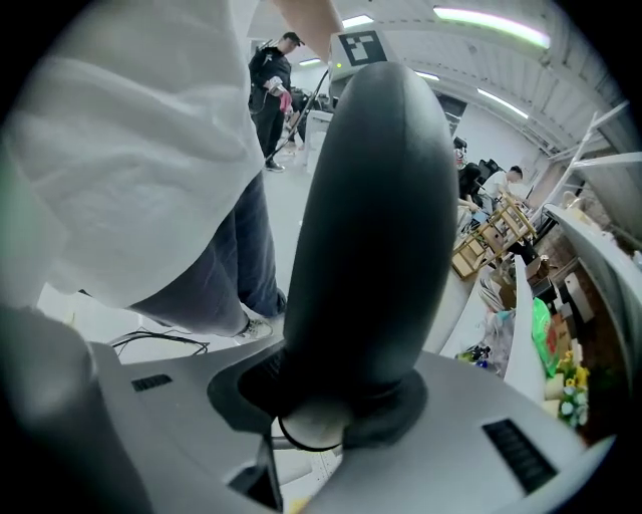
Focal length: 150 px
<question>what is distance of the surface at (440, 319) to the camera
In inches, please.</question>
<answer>Roughly 34.1 inches.</answer>
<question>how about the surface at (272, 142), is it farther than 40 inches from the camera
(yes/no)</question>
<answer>Yes.</answer>
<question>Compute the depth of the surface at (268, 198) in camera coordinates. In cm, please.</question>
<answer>Roughly 137.6 centimetres.</answer>
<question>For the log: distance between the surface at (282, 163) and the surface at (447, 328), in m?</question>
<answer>Roughly 2.624 metres.</answer>
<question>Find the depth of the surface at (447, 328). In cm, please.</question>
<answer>Roughly 82.9 centimetres.</answer>
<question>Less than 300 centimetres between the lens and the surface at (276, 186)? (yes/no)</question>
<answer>Yes.</answer>
